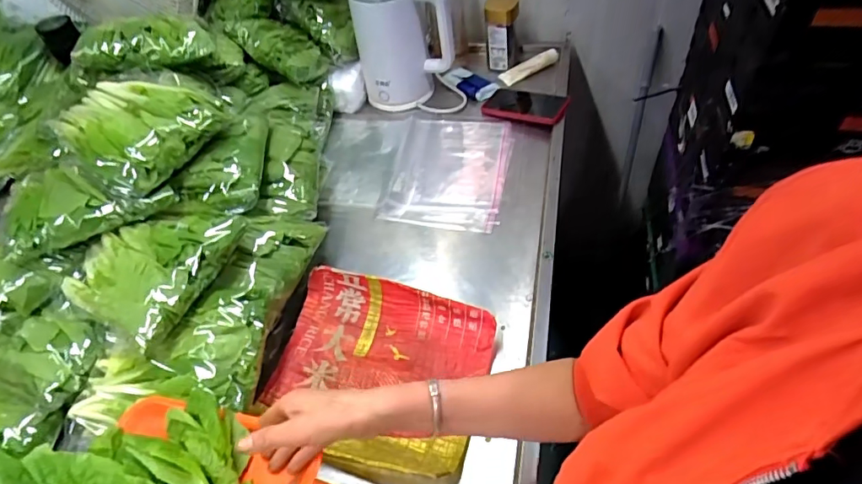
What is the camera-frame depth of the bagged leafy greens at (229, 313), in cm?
67.3
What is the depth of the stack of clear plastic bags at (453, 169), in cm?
92.5
